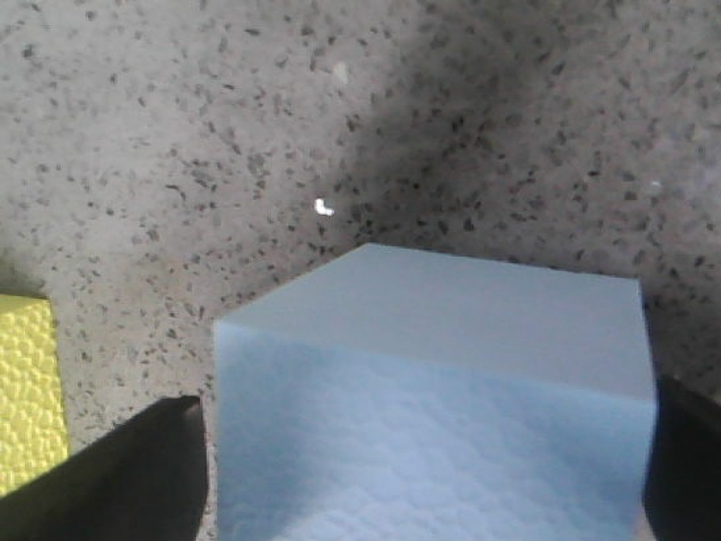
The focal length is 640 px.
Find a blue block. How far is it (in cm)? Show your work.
Position in the image: (437, 417)
Endpoints: (217, 438), (650, 438)
Size in pixels = 650 - 217 = 433 px
Physical size ~ 6.0 cm
Distance from the camera = focal length * physical size / size in pixels = 640 * 6.0 / 433 = 8.9 cm
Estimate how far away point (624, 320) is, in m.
0.104
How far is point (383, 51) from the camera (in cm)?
13.6
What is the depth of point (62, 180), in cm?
16.8
